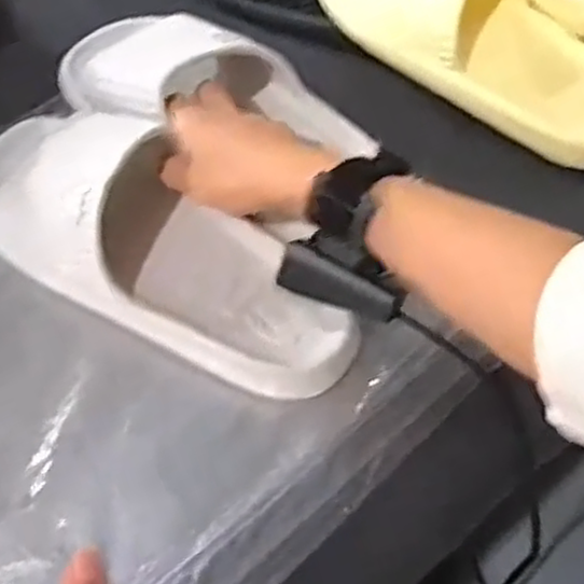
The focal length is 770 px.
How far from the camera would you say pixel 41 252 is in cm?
44.6

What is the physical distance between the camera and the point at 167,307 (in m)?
0.44

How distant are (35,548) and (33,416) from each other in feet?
0.24

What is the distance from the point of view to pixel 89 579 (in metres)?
0.37

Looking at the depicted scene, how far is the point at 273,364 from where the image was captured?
0.42m

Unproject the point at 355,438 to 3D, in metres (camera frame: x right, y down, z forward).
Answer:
(0.034, 0.080, 0.421)

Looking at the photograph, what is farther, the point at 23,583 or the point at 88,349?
the point at 88,349

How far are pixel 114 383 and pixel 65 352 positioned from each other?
0.04 metres

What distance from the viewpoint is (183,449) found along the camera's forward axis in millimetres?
422

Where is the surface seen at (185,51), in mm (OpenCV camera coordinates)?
(-68, -154, 491)

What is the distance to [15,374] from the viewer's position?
440mm

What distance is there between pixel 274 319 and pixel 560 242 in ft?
0.54

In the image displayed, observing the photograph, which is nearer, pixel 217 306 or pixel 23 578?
pixel 23 578

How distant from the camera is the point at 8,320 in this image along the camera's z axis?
45.2 cm

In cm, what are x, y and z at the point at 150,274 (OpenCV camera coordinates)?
(-8.1, -1.0, 44.1)

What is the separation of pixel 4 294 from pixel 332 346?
0.649 feet

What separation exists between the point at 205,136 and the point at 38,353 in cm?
15.9

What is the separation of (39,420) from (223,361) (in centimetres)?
10.9

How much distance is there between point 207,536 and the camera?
1.300 feet

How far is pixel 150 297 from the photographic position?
17.18 inches

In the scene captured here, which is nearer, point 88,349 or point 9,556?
point 9,556
